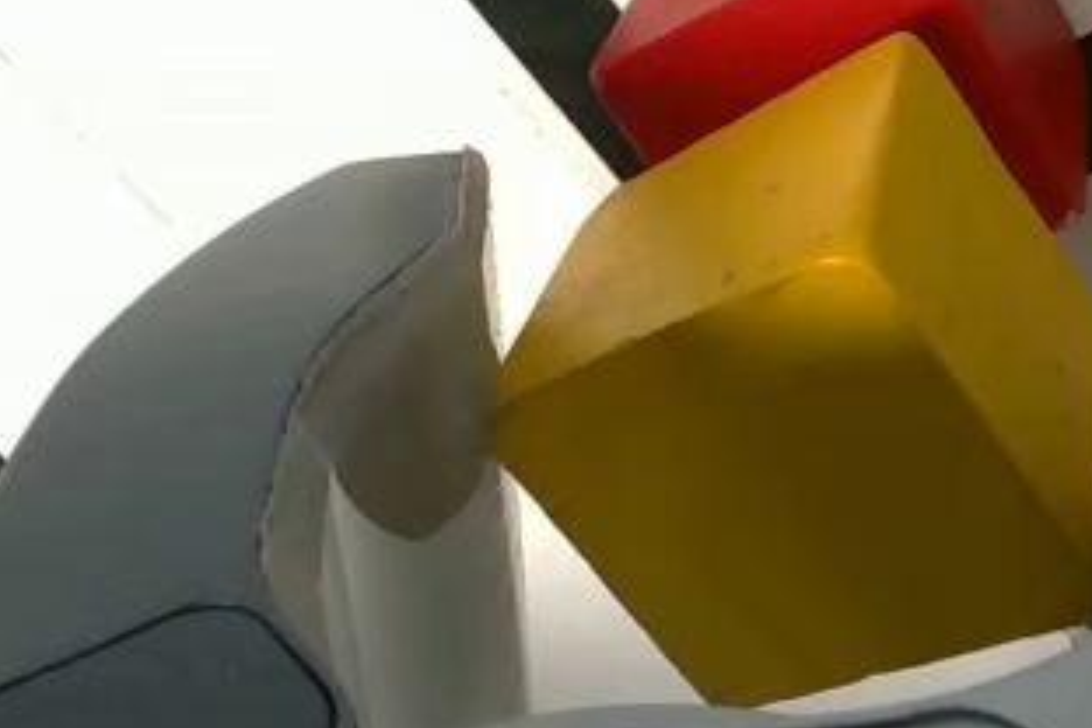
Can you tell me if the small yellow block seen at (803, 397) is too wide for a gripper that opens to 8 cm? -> No
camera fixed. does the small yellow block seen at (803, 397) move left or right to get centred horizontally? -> left
